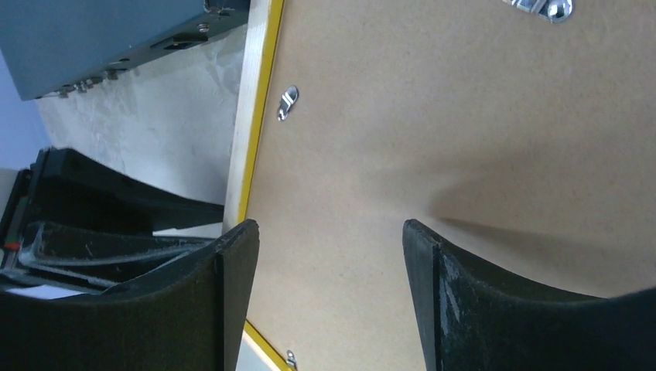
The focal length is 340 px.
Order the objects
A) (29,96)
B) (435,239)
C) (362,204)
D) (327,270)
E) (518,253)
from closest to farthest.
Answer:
(435,239) → (518,253) → (362,204) → (327,270) → (29,96)

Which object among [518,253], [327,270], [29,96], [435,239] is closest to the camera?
[435,239]

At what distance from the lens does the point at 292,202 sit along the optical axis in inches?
8.50

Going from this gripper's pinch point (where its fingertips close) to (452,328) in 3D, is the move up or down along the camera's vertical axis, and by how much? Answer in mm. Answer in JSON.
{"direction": "down", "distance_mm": 21}

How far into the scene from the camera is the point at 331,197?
19.4 cm

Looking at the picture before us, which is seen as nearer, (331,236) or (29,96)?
(331,236)

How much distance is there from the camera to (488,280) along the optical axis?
7.9 cm

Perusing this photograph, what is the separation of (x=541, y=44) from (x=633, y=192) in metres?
0.060

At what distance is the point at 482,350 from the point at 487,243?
8.8cm

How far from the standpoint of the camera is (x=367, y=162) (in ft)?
0.572

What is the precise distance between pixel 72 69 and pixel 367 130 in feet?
0.909

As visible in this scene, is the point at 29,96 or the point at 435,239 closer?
the point at 435,239

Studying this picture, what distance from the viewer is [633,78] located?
10.5cm

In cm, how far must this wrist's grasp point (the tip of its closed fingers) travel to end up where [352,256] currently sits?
5.5

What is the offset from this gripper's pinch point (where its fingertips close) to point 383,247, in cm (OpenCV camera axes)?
(2.8, 1.6, 3.4)

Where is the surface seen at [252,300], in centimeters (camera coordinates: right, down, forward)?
(-7.0, 9.4, 28.8)

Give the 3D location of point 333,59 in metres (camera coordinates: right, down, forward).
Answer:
(0.000, -0.065, 0.166)

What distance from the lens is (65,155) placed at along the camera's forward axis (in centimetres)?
19.5

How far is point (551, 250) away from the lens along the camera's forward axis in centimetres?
13.6

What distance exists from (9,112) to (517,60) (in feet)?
2.487

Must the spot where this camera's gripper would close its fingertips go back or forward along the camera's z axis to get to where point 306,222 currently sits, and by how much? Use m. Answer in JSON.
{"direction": "forward", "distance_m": 0.063}

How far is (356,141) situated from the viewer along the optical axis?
173 millimetres

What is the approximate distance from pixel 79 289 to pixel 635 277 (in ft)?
0.933

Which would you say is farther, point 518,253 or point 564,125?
point 518,253

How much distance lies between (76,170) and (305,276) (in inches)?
6.11

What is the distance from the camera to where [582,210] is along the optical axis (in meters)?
0.124

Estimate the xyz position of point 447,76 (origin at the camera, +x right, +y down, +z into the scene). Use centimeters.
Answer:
(4.7, -4.8, 13.8)
